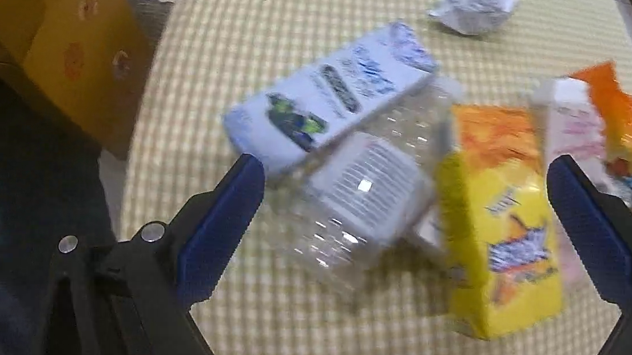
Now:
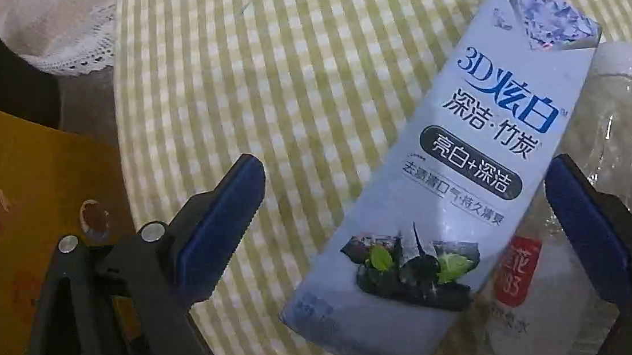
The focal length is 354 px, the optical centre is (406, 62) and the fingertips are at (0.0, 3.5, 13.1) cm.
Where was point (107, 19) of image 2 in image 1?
out of view
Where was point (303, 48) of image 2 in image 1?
[289, 32]
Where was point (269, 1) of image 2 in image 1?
[279, 2]
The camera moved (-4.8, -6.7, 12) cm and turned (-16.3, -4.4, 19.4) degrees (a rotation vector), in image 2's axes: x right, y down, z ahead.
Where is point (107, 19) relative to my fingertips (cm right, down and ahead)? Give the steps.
Match in image 1: out of view, so can't triangulate
Depth by eye ~ 20.2 cm
Right of the camera ~ -23.6 cm
Down from the camera ~ -3.4 cm
Offset = (right, down, depth) - fingertips = (-23.6, -3.4, 20.2) - (0.0, 3.5, 13.1) = (-23.6, -6.9, 7.1) cm
Is that point where the fingertips would close? no
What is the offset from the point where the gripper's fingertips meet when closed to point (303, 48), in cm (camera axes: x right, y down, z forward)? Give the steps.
Match in image 1: (289, 32)
Lens distortion: small
Without the rotation = (289, 32) rotated by (16.3, 4.4, -19.4) degrees = (293, -32)
Disparity in y = -32 - 48 = -80 px
Pixels from centre = -32 - 62 = -94 px
Depth = (focal length * move down - pixels from centre * move ahead) / disparity = (354 * (-6.7) - (-94) * 12) / (-80) = (-2371.8 - (-1128)) / (-80) = -1243.8 / (-80) = 15.5 cm
Right of the camera ~ -4.7 cm
Down from the camera ~ -0.6 cm
Offset = (right, down, depth) - fingertips = (-4.7, -0.6, 15.5) - (0.0, 3.5, 13.1) = (-4.7, -4.1, 2.4) cm
Is that point where the fingertips would close? no
